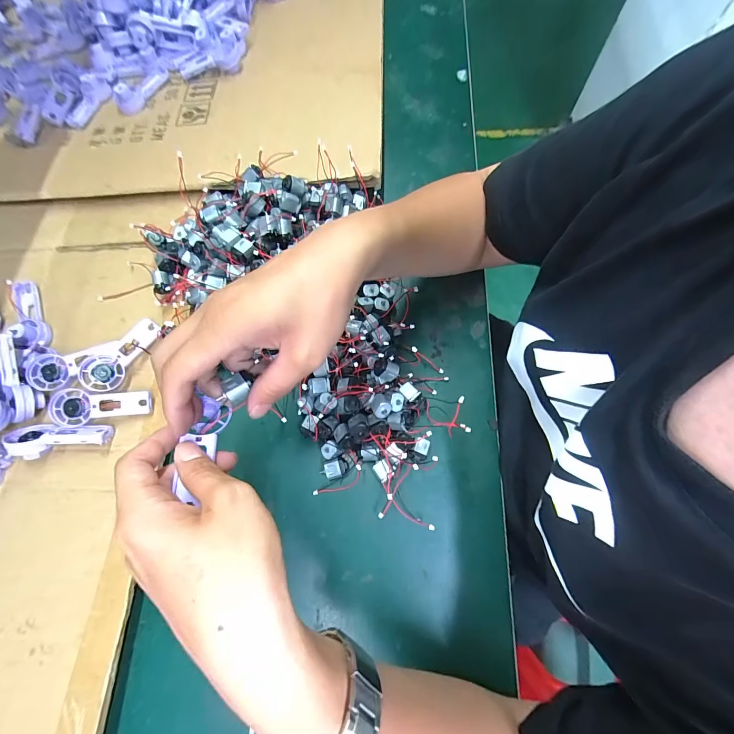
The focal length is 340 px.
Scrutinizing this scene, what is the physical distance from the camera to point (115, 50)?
52.9cm

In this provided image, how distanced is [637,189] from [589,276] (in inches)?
2.10

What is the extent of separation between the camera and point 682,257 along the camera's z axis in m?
0.177

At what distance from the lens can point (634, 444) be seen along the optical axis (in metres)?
0.189

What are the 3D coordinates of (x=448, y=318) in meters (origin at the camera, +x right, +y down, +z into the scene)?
(0.099, -0.059, 0.416)

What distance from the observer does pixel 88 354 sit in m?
0.379

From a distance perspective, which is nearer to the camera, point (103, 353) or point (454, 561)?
point (454, 561)

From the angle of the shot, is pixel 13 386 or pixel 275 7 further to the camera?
pixel 275 7

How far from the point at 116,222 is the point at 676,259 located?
588mm

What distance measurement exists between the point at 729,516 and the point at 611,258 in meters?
0.148

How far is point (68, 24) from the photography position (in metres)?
0.595

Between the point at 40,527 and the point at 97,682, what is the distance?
15.0 centimetres

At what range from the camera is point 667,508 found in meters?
0.173

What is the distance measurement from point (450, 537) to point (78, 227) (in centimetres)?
60.9

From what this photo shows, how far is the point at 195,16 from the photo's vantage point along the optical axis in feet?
1.634

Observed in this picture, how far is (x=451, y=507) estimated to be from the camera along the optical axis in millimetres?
349

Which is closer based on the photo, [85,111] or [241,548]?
[241,548]

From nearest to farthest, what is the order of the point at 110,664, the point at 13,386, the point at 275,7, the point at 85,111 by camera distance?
1. the point at 110,664
2. the point at 13,386
3. the point at 85,111
4. the point at 275,7

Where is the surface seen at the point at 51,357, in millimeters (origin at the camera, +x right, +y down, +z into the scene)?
(-346, -10, 376)

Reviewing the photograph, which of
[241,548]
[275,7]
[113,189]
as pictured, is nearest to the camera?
[241,548]

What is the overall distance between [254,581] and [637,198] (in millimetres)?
297

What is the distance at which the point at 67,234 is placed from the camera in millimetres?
462

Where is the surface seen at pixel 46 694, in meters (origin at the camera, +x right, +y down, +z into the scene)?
(-0.267, 0.273, 0.285)
